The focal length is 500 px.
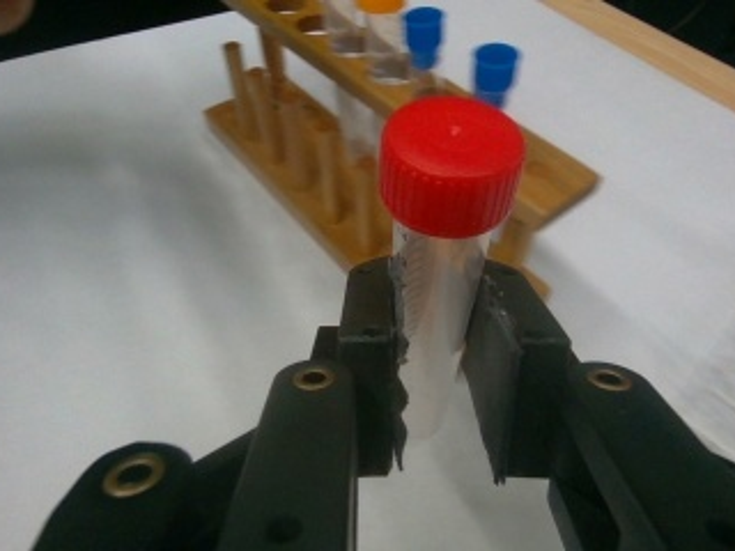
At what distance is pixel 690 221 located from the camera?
0.944 feet

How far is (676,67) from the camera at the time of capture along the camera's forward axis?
17.01 inches

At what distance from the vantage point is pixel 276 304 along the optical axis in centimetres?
25.5

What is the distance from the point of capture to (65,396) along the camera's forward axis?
226 mm

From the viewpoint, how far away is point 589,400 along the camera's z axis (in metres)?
0.066

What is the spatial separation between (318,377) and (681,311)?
244mm

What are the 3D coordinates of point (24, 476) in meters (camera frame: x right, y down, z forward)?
(-0.138, 0.081, 0.204)

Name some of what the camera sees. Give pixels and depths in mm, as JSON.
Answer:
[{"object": "red-capped tube", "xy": [446, 260], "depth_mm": 69}, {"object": "wooden rack", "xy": [331, 177], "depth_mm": 246}]

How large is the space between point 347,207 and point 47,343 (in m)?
0.163

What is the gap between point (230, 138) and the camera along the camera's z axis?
0.316m

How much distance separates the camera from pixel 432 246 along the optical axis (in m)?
0.067

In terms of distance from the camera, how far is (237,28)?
44.0 centimetres

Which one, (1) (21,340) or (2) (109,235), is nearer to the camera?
(1) (21,340)

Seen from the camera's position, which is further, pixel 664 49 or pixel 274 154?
pixel 664 49

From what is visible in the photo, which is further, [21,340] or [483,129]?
[21,340]

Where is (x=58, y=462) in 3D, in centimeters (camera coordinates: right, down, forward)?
(-12.7, 7.7, 20.7)

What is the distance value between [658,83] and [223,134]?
1.075 ft

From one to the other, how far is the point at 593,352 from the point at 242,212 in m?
0.206
